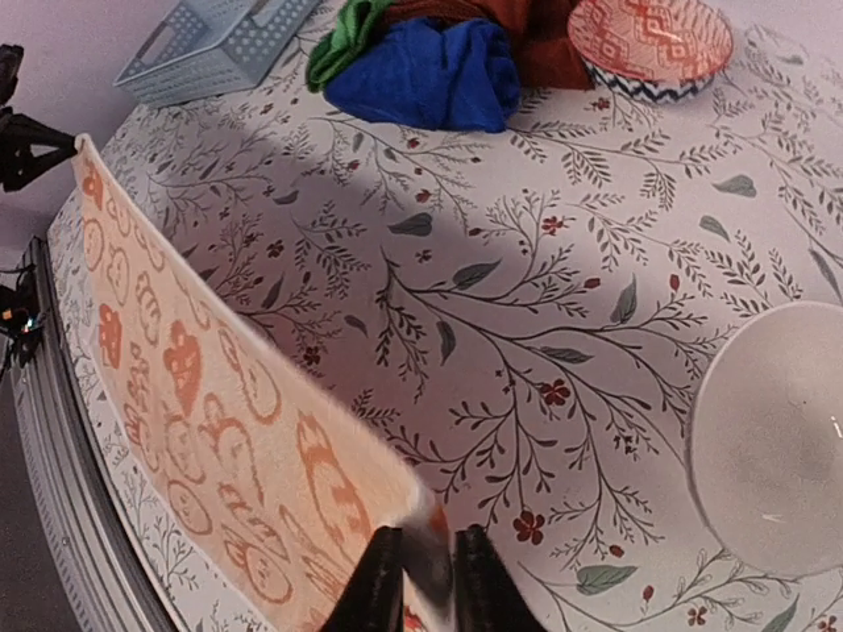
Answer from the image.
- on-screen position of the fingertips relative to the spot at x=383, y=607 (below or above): Above
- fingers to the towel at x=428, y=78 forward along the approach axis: 24.0 cm
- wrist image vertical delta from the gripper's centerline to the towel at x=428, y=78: Up by 11.2 cm
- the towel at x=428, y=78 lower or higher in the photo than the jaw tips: Higher
